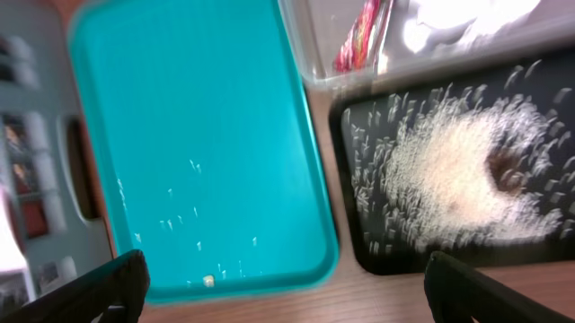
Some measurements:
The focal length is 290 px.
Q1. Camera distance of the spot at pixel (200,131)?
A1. 14.4 inches.

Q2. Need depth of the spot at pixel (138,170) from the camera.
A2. 15.6 inches.

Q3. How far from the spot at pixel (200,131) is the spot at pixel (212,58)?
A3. 3.6 inches.

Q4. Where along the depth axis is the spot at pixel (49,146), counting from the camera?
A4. 14.7 inches.

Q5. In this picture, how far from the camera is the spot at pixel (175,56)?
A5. 14.5 inches.

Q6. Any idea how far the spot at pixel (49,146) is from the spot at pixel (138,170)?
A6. 4.4 inches.

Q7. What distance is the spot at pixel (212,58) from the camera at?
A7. 14.0 inches.

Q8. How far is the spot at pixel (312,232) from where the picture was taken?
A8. 13.3 inches.

